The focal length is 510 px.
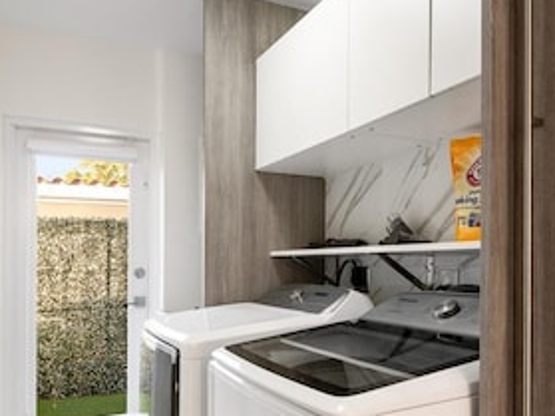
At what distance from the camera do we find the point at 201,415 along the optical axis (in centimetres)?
151

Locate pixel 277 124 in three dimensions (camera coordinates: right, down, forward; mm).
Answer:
(7, -346, 2326)

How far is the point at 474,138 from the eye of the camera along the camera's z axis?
162 centimetres

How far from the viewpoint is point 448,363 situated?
1087 mm

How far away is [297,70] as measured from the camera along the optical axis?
86.4 inches

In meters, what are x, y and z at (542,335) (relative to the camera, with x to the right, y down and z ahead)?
(0.45, 0.22, 0.83)

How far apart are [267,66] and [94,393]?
2257 mm

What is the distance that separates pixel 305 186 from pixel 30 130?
172cm

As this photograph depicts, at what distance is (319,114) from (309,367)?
110 centimetres

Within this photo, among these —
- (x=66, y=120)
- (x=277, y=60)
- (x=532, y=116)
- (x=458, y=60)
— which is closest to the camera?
(x=532, y=116)

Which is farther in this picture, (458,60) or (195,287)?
(195,287)

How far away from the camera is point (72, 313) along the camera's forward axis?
3.18 metres

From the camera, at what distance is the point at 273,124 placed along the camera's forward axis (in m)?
2.36

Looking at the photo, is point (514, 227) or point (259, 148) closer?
point (514, 227)

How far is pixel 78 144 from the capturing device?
3303 millimetres

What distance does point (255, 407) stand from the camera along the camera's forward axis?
3.69 feet

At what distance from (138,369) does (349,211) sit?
5.78ft

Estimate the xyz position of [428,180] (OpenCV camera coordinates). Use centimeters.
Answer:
(60, -10, 204)

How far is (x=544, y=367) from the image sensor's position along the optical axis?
82cm

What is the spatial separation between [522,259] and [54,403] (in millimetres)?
3047

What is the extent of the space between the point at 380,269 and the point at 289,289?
17.0 inches

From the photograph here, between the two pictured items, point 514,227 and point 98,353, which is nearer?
point 514,227

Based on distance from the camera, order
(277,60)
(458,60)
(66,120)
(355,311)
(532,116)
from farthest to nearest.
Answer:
1. (66,120)
2. (277,60)
3. (355,311)
4. (458,60)
5. (532,116)
